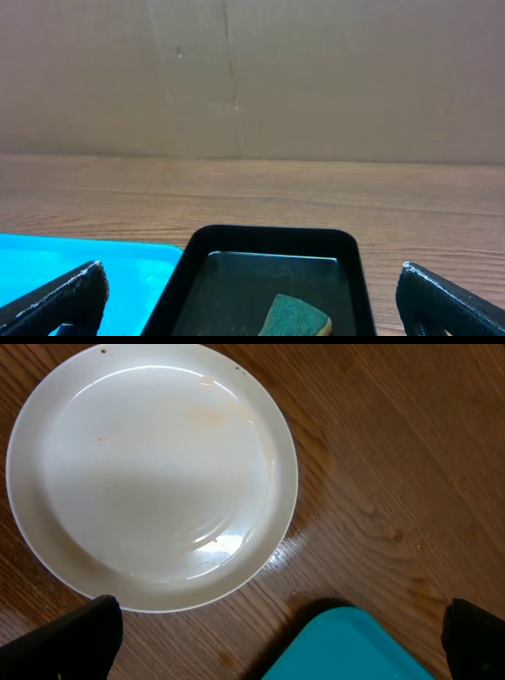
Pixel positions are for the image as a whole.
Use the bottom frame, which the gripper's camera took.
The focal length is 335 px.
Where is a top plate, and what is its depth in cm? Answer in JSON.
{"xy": [151, 469], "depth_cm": 24.4}
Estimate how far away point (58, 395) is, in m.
0.205
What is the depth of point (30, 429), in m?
0.199
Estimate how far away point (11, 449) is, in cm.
19.2
